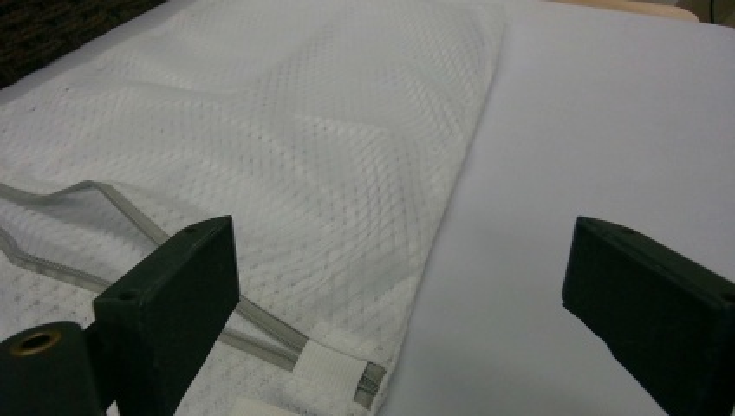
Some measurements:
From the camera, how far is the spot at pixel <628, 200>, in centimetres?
18.2 centimetres.
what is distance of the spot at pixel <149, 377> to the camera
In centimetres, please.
That's 6.1 centimetres.
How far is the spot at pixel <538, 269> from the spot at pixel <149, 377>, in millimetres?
About 144 millimetres, straight-line.
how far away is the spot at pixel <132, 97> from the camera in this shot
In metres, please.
Looks like 0.240 metres.
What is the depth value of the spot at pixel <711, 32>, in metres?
Close to 0.294 metres.
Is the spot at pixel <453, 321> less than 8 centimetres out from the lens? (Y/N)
N.
